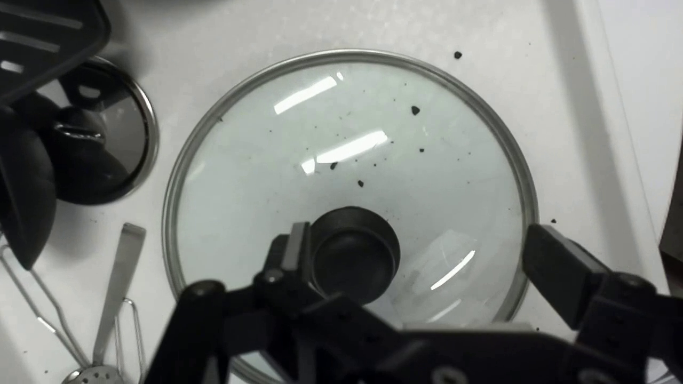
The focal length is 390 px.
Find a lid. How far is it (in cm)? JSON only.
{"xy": [352, 129], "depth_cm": 26.7}
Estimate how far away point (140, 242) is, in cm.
28.0
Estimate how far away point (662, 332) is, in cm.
11.3
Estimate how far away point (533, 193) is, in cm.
26.9
